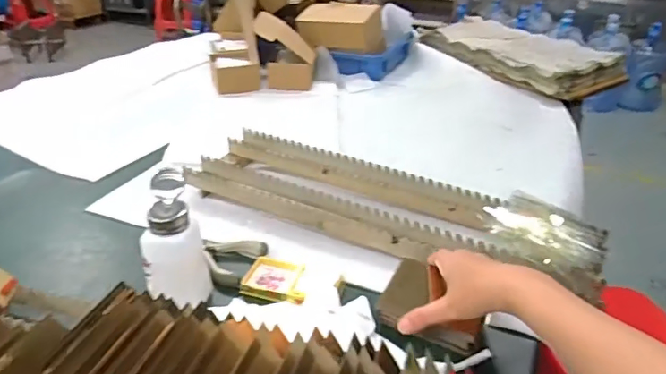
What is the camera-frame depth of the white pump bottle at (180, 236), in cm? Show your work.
Edge pixels: (160, 169), (194, 306)
True size parallel to the image plane ≈ 14.8 cm
Size in the image = √((194 - 160)² + (306 - 169)²) = 141 px
Focal length ≈ 520 px
Distance = focal length × true size / size in the image = 520 × 14.8 / 141 = 54.6 cm
